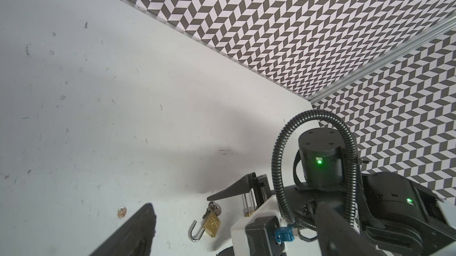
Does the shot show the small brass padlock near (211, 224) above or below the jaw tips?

below

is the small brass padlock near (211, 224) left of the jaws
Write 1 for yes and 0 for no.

1

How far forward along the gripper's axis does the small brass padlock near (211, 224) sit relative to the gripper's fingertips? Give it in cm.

12.3 cm

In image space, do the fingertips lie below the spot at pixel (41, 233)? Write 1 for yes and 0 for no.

0

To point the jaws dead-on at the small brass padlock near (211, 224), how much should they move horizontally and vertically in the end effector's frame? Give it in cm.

left by 3.4 cm, down by 19.9 cm

